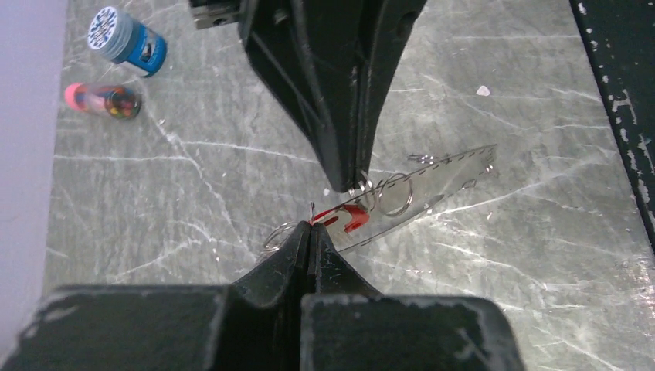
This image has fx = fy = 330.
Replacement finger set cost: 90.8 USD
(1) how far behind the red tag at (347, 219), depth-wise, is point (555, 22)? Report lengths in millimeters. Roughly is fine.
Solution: about 88 mm
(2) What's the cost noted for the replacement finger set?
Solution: 90.8 USD
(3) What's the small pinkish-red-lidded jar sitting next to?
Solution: the blue container
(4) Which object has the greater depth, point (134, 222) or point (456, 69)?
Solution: point (134, 222)
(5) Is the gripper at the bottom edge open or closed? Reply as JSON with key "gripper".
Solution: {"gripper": "closed"}
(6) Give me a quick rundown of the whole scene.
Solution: Two black tools, one from the bottom edge and one from the top, meet around a clear strip-like item with metal rings and a red patch. The surface is grey with pale marble-like veins. A blue container and a small clear jar with a pinkish-red lid sit at upper left, and a worn black strip runs along the right side.
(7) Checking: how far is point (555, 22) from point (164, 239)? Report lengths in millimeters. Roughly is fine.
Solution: about 447 mm
